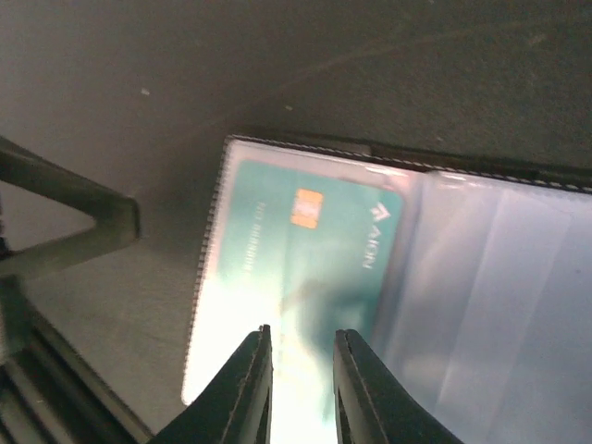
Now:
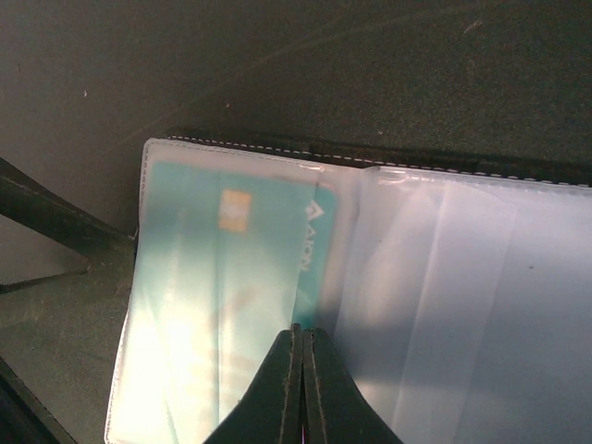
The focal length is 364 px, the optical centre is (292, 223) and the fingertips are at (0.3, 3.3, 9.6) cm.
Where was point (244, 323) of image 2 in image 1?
[310, 311]
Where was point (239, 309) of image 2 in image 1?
[305, 298]
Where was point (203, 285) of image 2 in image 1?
[273, 273]
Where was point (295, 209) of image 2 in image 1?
[362, 210]
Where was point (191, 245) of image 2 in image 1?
[265, 236]
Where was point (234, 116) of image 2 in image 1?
[294, 117]
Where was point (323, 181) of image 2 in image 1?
[389, 185]
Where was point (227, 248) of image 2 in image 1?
[297, 241]
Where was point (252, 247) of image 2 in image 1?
[320, 242]
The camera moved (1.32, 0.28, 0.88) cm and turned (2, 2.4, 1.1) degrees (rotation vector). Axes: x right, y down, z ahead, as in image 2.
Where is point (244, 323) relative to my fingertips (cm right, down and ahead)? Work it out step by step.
Same point in image 1: (310, 311)
Lens distortion: small
Corrected for the turn = (310, 311) rotated by (-2, -2.4, -1.1) degrees = (297, 324)
Shift in x = 297 - 244 = 53 px
Pixels from centre = 297 - 292 = 5 px
Depth = (focal length * move right - pixels from centre * move ahead) / shift = (364 * 1.32 - 5 * 0.88) / 53 = (480.48 - 4.4) / 53 = 476.08 / 53 = 9.0 cm
Right of the camera = (x - centre x) * depth / focal length = (244 - 292) * 9.0 / 364 = -1.2 cm
Down from the camera = (y - centre y) * depth / focal length = (323 - 223) * 9.0 / 364 = 2.5 cm
From the fingertips = (right, down, depth) - fingertips = (-1.2, 2.5, 9.0) - (0.3, 3.3, 9.6) = (-1.5, -0.8, -0.6) cm
Between the fingers? maybe
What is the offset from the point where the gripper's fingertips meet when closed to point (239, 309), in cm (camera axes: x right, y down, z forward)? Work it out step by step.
Same point in image 1: (305, 298)
Lens distortion: small
Corrected for the turn = (305, 298) rotated by (-2, -2.4, -1.1) degrees = (291, 311)
Shift in x = 291 - 239 = 52 px
Pixels from centre = 291 - 292 = -1 px
Depth = (focal length * move right - pixels from centre * move ahead) / shift = (364 * 1.32 - (-1) * 0.88) / 52 = (480.48 - (-0.88)) / 52 = 481.36 / 52 = 9.3 cm
Right of the camera = (x - centre x) * depth / focal length = (239 - 292) * 9.3 / 364 = -1.4 cm
Down from the camera = (y - centre y) * depth / focal length = (309 - 223) * 9.3 / 364 = 2.2 cm
From the fingertips = (right, down, depth) - fingertips = (-1.4, 2.2, 9.3) - (0.3, 3.3, 9.6) = (-1.7, -1.1, -0.3) cm
Between the fingers? maybe
